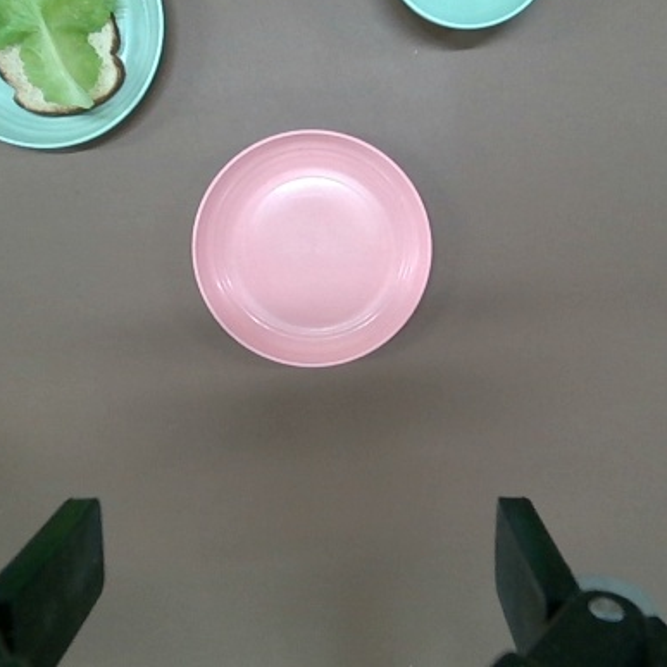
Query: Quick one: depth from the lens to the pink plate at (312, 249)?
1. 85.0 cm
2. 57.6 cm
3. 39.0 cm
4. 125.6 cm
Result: 2
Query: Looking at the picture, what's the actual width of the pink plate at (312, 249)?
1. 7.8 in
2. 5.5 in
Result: 1
